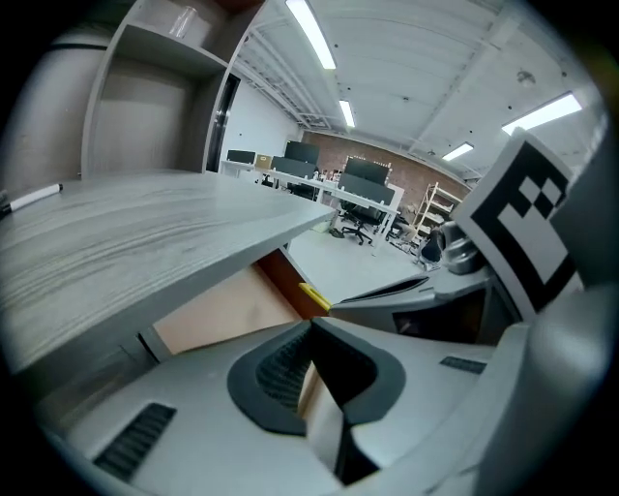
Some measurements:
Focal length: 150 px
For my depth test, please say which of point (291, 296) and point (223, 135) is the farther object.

Point (223, 135) is further.

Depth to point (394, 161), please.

Roughly 3.71 m from the viewpoint.

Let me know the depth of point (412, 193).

The depth is 3.79 m.

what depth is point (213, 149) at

Maybe 2.41 m.

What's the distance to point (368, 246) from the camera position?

Somewhere near 2.49 m.

